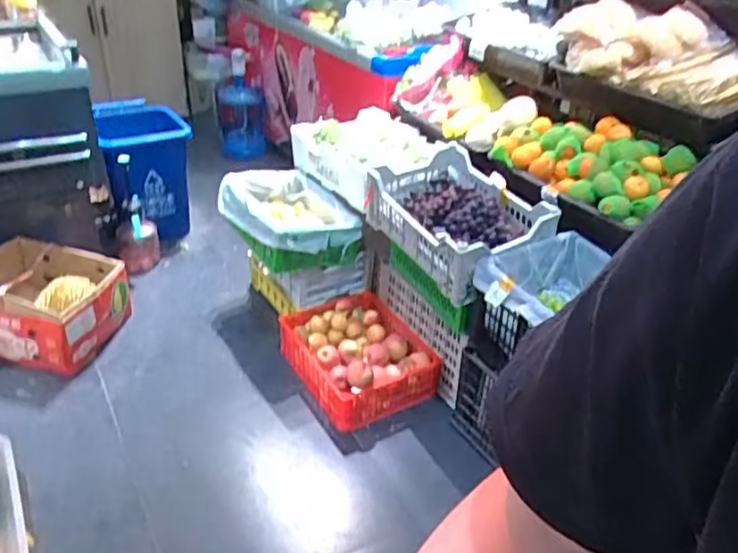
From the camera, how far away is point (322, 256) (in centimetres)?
191.3

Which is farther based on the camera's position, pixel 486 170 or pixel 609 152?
pixel 486 170

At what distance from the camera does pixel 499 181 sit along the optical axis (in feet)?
5.886

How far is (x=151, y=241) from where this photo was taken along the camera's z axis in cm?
229.0

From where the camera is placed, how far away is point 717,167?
0.770ft

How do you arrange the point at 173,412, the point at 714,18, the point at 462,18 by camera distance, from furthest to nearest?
the point at 462,18
the point at 173,412
the point at 714,18

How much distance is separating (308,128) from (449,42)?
59.1cm

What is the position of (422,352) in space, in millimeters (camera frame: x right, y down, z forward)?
(159, 227, 1855)

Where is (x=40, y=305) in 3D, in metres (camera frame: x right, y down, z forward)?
(-0.989, 0.087, 1.879)

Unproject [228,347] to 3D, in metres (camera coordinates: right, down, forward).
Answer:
(-0.462, 0.232, 2.044)

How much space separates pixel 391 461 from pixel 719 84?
125.3 centimetres

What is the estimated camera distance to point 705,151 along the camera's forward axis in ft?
4.967

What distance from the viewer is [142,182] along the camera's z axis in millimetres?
2316

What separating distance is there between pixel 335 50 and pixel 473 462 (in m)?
1.542

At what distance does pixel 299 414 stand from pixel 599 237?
3.186ft

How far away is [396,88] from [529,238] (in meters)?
0.824

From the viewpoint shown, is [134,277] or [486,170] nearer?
[486,170]

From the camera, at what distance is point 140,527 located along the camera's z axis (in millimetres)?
1470

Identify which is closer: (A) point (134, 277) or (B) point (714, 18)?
(B) point (714, 18)

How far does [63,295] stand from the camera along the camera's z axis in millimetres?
1913

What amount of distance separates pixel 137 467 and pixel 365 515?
60.2 centimetres

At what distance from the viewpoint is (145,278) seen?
7.516ft

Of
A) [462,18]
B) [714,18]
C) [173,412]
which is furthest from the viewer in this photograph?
[462,18]
